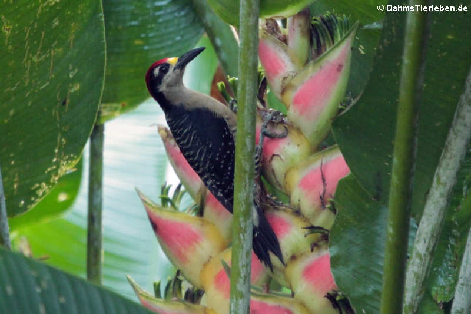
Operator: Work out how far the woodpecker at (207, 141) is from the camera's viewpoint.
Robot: 703 mm
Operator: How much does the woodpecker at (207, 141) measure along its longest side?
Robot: 175 mm
